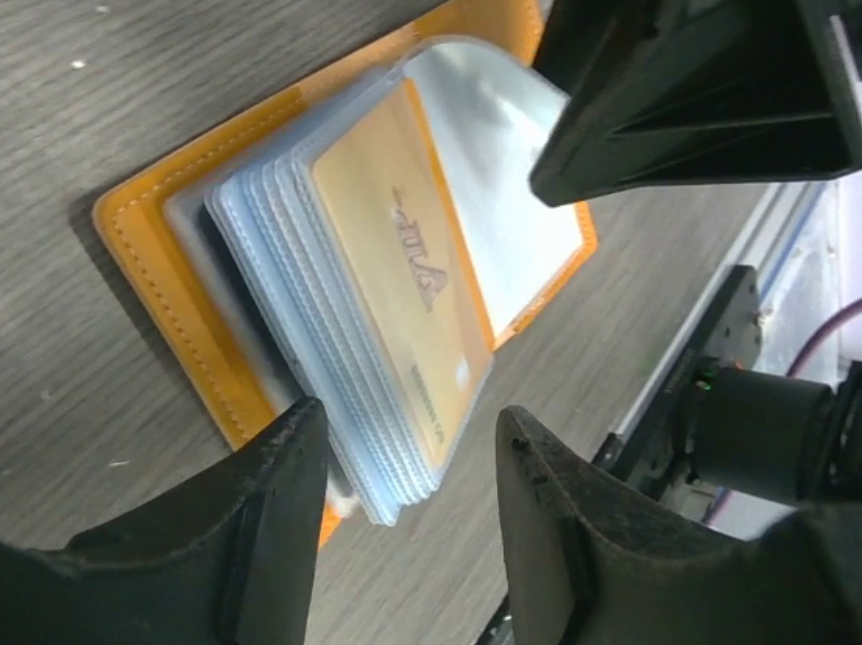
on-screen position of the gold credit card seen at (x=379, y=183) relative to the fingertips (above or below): above
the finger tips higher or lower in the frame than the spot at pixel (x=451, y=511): higher
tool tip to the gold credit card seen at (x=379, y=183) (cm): 5
